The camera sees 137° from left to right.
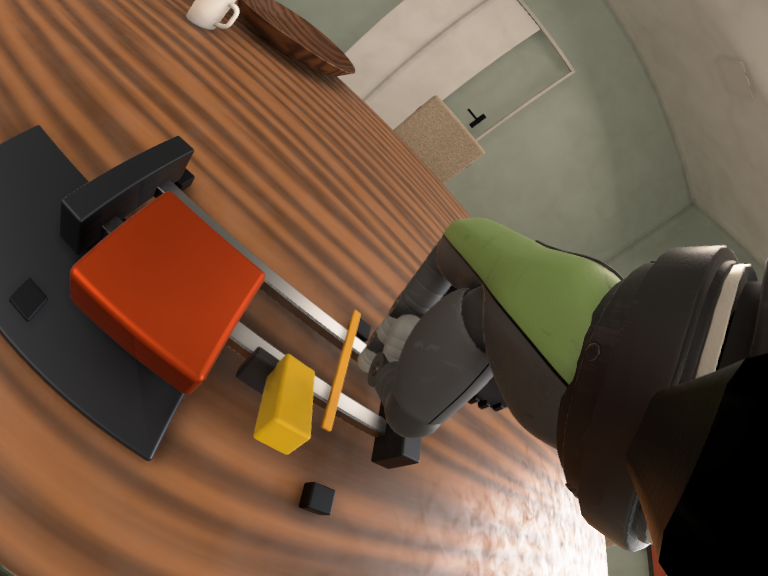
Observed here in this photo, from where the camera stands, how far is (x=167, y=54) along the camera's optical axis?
31.2 centimetres

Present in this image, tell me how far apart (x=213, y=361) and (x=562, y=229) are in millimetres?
3851

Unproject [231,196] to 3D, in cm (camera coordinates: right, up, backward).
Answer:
(-16.0, 9.6, -30.0)

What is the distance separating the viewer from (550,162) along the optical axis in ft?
9.256

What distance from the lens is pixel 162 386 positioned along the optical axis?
159 millimetres

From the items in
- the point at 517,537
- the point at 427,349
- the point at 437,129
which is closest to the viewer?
the point at 427,349

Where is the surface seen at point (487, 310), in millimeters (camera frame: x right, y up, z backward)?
(26, -6, -79)

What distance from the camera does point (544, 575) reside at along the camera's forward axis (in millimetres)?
346

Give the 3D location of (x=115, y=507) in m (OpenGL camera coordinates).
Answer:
(-0.150, -0.123, -0.103)

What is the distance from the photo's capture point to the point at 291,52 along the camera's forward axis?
59.5 centimetres

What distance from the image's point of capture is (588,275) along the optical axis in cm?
6.2

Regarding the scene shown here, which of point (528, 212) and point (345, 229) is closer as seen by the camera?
point (345, 229)

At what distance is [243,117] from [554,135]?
3216 millimetres

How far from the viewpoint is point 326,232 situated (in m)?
0.398

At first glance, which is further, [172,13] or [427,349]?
[172,13]

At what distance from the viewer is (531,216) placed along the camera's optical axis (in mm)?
3236

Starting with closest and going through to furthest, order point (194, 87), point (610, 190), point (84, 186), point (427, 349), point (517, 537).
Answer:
point (427, 349) → point (84, 186) → point (194, 87) → point (517, 537) → point (610, 190)

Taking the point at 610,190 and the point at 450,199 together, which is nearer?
the point at 450,199

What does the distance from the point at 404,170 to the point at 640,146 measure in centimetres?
341.5

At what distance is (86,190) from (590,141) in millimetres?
3665

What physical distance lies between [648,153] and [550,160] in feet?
4.177

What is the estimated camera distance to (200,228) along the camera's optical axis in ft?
0.563

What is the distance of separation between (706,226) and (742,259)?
2.286ft
